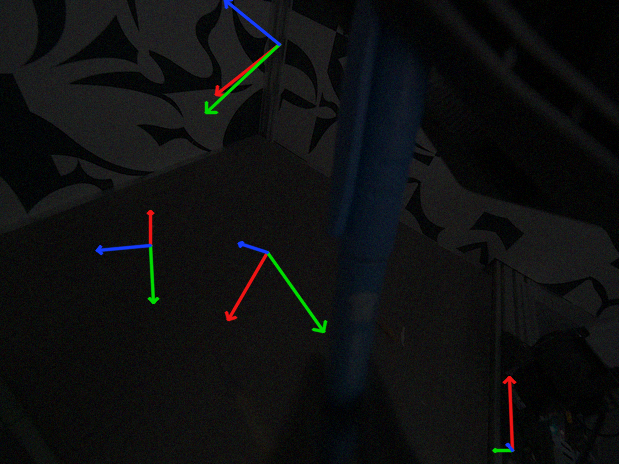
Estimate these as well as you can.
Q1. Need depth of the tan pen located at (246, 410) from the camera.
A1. about 316 mm

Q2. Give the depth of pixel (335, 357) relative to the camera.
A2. about 67 mm

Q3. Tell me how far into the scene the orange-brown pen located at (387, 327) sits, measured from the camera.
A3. about 423 mm

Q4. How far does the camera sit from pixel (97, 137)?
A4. about 477 mm

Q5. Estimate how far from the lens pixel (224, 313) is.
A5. about 396 mm

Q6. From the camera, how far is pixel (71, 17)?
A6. about 379 mm

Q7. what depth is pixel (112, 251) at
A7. about 426 mm

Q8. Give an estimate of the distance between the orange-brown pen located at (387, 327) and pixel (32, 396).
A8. about 423 mm

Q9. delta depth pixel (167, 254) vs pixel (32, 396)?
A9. about 142 mm

